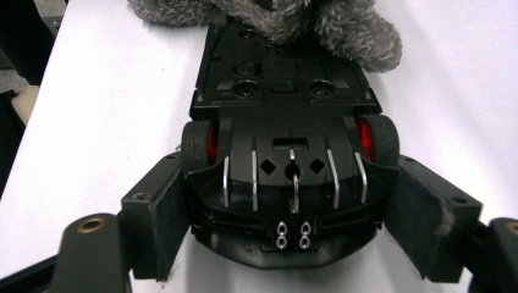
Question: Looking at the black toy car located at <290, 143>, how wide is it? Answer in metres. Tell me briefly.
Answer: I'd estimate 0.062 meters.

